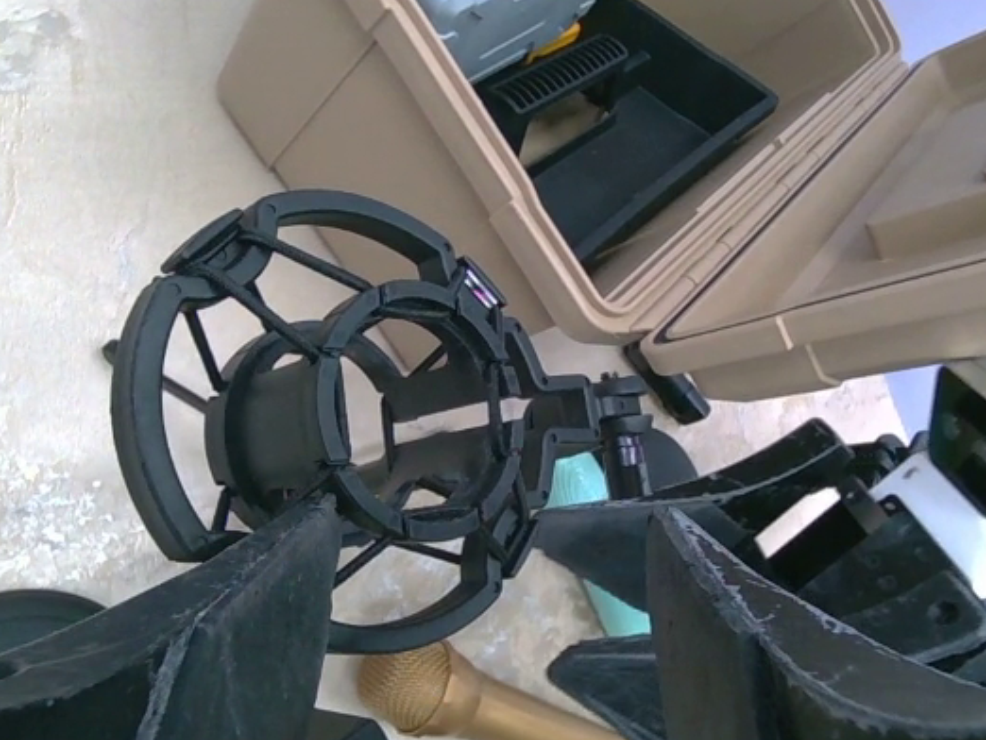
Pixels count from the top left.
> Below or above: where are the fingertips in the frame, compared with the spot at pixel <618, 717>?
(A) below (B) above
B
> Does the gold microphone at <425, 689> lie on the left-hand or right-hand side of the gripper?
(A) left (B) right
A
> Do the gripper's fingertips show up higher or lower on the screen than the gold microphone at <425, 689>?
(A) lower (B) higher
B
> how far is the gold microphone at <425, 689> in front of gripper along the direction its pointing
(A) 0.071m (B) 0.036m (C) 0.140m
A
